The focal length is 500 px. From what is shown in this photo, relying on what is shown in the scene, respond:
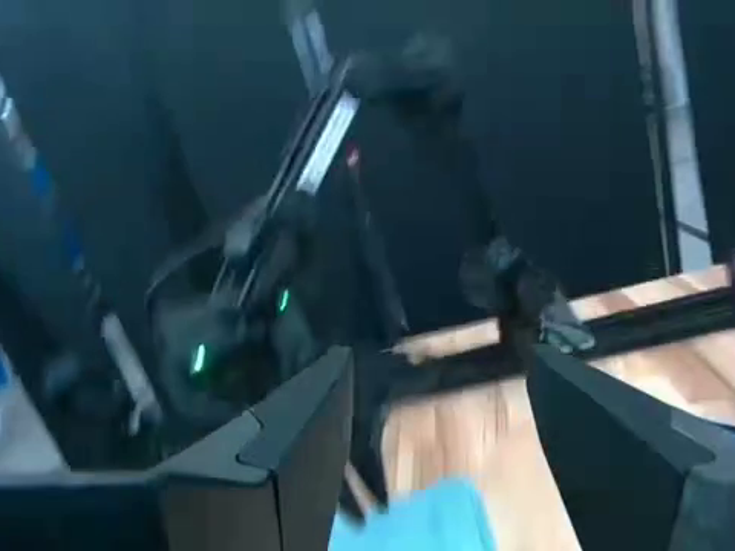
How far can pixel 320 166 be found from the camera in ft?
1.497

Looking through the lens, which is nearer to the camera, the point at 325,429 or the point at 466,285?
the point at 325,429

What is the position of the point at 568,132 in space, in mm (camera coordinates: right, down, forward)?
(504, -358, 1216)

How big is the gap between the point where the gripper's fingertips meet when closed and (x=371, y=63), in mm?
439

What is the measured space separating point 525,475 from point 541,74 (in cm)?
100.7

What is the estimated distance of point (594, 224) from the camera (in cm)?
129.1

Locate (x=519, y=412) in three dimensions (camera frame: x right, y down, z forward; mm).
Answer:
(177, 159, 566)

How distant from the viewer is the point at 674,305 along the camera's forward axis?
2.111 feet

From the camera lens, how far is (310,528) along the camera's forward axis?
0.071 meters

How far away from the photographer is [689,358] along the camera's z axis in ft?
1.806

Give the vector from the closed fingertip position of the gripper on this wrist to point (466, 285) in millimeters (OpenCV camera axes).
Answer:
(107, -7, 502)

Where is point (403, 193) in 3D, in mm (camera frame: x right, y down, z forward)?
(91, -203, 1231)

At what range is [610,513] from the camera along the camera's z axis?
0.072m

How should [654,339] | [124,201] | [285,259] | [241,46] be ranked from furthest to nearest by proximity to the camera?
[124,201], [241,46], [654,339], [285,259]

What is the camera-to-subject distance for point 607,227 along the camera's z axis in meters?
1.289

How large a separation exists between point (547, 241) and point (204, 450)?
53.68 inches

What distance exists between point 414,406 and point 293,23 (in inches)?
33.95

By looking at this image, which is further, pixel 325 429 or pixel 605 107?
pixel 605 107

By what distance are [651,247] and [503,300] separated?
0.923 meters

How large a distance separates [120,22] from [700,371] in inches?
49.71

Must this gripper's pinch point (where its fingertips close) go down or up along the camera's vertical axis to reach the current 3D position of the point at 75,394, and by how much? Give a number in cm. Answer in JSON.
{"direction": "down", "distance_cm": 14.8}

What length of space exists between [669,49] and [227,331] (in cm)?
120.0

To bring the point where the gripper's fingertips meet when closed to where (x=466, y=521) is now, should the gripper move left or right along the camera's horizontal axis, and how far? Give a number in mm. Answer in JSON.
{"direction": "right", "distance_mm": 69}

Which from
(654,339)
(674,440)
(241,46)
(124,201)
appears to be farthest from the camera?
(124,201)

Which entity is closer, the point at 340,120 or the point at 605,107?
the point at 340,120

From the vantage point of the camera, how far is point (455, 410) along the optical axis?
609 mm

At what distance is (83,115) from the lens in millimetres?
1186
